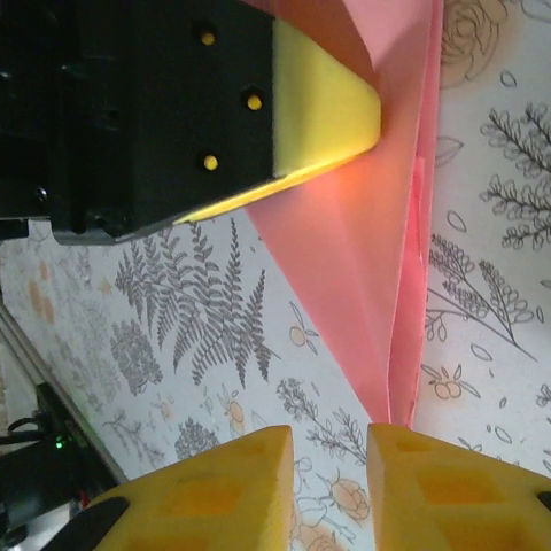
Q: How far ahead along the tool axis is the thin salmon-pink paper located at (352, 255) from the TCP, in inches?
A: about 2.6 in
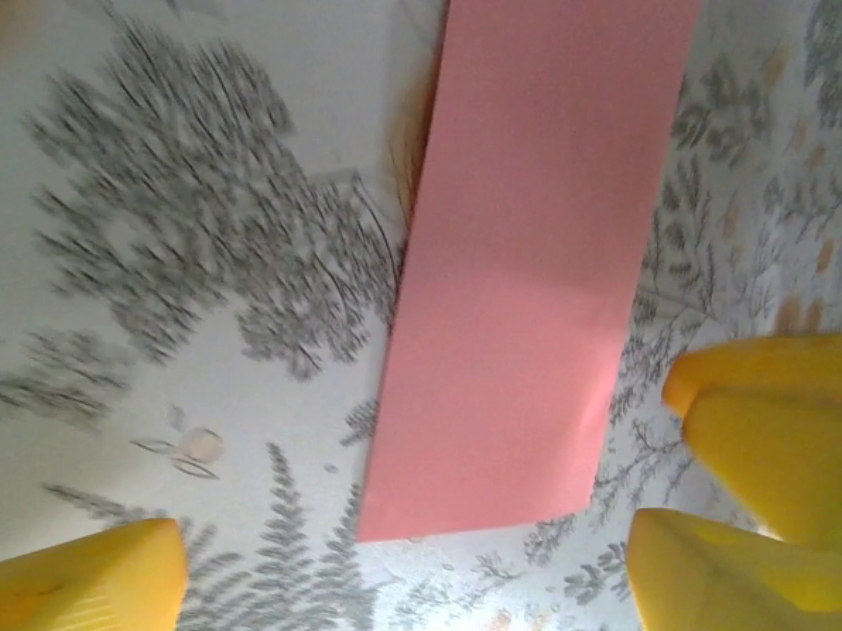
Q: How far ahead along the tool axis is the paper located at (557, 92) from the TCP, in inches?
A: about 4.0 in
